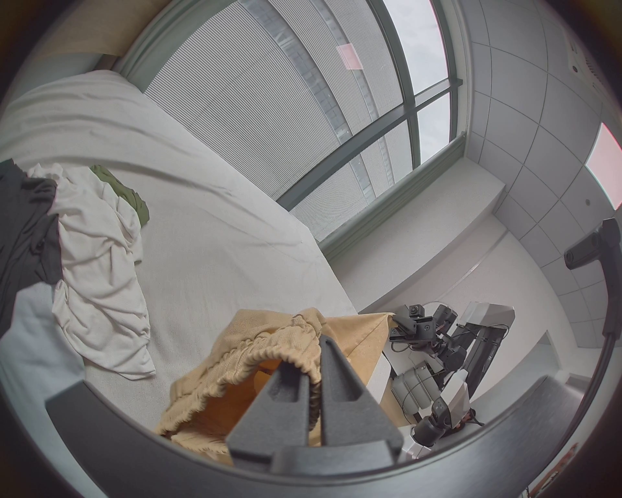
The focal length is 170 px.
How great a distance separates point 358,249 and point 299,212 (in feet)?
3.24

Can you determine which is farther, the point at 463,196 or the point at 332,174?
the point at 463,196

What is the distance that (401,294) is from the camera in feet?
7.70

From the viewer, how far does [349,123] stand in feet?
3.98

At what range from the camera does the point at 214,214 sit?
486mm

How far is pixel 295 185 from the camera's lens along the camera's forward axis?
1.47 meters

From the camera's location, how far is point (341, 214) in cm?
187.5

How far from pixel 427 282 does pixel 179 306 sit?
9.416 feet

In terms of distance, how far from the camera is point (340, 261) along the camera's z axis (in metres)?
2.23

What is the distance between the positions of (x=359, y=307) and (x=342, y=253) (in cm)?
72.5

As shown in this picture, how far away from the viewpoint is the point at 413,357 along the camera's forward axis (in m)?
1.92

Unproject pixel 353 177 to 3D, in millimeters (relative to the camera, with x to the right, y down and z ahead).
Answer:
(423, -713, 1561)

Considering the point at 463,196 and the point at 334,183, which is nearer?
the point at 334,183

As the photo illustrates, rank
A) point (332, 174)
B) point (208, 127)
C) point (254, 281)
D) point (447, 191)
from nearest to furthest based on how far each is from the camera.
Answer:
point (254, 281)
point (208, 127)
point (332, 174)
point (447, 191)

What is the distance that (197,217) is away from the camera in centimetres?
40.1

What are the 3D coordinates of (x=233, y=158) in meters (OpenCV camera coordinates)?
(-0.548, -0.642, 1.037)

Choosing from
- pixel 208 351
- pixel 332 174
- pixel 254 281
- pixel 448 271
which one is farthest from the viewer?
pixel 448 271

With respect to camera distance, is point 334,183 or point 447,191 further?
point 447,191

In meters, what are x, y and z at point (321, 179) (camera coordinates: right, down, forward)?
(0.087, -0.611, 1.407)

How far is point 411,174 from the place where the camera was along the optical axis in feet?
5.67

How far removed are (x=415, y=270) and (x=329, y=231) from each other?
3.758ft

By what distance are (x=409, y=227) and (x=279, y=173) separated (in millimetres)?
1687

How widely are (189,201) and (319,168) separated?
4.021ft
